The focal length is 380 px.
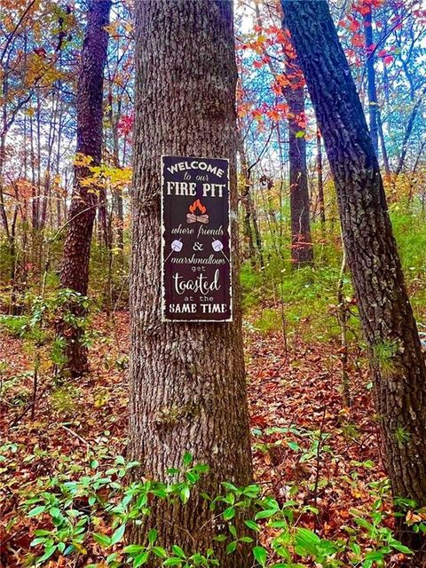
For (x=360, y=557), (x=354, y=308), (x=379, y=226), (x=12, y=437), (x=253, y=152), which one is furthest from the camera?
(x=253, y=152)

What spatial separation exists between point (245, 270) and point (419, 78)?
9926 millimetres

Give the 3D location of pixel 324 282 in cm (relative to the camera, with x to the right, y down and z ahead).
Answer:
(131, -2, 447)

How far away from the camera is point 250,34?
6109mm

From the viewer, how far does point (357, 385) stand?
4027 millimetres

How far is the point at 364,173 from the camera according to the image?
8.12ft

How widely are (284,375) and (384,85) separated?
12.9 m

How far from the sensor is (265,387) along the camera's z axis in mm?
4633

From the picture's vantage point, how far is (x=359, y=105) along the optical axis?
8.49ft

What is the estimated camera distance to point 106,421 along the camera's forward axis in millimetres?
3908

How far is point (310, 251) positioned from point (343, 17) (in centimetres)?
515

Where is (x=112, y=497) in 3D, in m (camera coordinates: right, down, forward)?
(-0.64, 1.35, 2.39)

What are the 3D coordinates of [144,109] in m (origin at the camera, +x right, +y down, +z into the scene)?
(-0.36, -0.90, 1.96)

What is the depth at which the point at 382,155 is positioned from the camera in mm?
14656

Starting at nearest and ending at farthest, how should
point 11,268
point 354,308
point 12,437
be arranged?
point 12,437 → point 354,308 → point 11,268

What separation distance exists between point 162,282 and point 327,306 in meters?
4.06

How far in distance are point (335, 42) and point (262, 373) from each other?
12.2ft

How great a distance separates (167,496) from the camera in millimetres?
1620

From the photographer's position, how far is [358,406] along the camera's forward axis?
3787mm

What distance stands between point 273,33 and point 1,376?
6.38 metres

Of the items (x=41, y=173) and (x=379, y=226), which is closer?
(x=379, y=226)

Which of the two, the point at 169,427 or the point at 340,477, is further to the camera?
the point at 340,477

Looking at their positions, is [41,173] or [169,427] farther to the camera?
[41,173]
